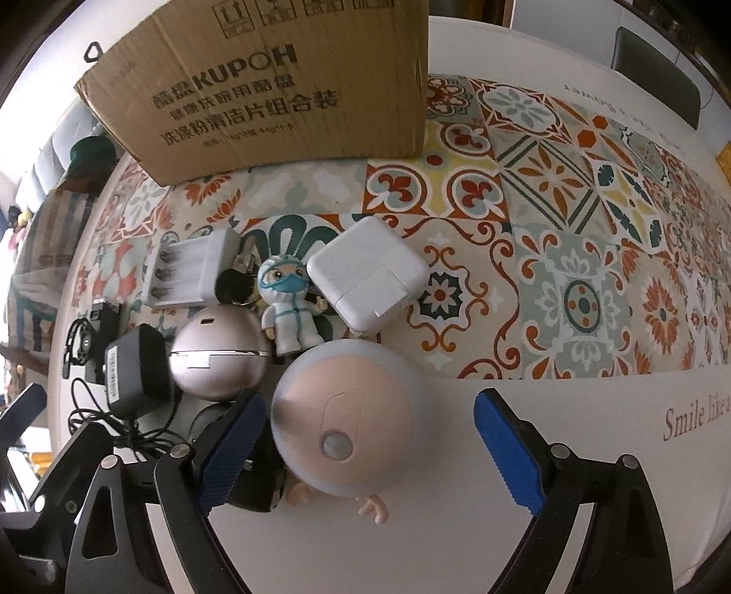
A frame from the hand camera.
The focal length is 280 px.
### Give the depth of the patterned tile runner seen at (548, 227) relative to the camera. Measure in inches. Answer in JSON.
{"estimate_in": 6.0}

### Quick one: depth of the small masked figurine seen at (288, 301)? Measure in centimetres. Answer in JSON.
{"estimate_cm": 13.2}

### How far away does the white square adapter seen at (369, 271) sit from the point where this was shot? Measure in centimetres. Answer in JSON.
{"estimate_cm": 12.3}

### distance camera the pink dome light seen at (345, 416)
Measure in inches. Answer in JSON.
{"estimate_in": 4.0}

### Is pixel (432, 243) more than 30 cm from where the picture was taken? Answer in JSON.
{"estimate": false}

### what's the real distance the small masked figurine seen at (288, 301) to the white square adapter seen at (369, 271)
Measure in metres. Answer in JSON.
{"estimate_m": 0.042}

